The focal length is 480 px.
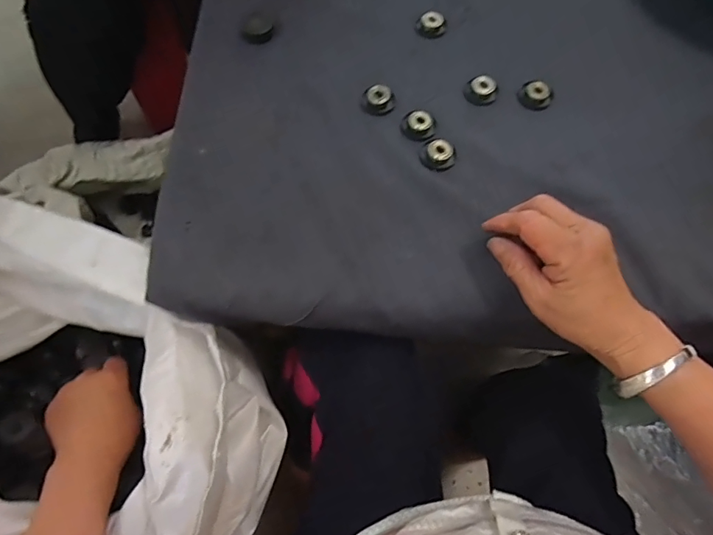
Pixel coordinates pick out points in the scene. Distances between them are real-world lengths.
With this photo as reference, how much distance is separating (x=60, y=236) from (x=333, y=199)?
0.25 m

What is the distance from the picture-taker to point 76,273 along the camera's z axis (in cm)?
42.2

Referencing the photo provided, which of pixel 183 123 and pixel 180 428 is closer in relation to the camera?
pixel 180 428

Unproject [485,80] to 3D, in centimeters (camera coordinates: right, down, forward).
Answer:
(12.6, -18.3, 47.1)

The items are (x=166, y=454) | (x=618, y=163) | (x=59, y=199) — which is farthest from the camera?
(x=59, y=199)

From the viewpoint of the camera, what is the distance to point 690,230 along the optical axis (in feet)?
1.39

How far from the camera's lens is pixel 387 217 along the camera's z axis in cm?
40.9

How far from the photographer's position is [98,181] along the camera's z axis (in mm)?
774

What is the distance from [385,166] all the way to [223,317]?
19.4 cm

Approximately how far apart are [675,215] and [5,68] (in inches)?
62.65

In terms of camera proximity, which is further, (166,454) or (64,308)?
(64,308)

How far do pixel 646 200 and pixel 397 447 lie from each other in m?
0.32

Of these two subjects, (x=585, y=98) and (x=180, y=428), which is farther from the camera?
(x=585, y=98)

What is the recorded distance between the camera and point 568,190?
17.32 inches

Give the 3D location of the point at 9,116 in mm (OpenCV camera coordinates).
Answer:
(-811, -352, 1096)

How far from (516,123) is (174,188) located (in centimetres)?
32.6

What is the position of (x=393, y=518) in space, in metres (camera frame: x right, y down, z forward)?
(0.032, 0.214, 0.406)

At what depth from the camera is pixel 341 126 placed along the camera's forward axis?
0.45m

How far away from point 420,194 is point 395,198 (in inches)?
0.90

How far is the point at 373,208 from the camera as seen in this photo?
411 mm

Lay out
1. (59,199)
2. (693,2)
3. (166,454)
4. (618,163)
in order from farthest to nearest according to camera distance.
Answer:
1. (59,199)
2. (693,2)
3. (618,163)
4. (166,454)

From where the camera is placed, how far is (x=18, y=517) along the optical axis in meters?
0.40

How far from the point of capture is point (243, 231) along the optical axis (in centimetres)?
39.9
